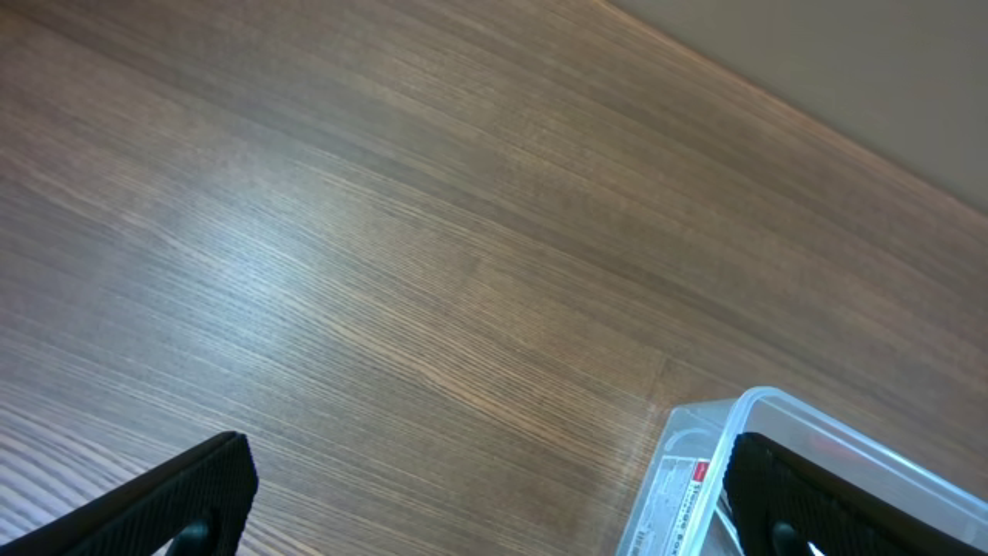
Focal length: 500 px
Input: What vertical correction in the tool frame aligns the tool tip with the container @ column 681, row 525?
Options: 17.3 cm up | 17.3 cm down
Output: 17.3 cm down
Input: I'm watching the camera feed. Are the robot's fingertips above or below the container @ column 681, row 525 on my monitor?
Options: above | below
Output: above
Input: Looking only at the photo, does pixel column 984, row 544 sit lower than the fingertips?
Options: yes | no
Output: yes
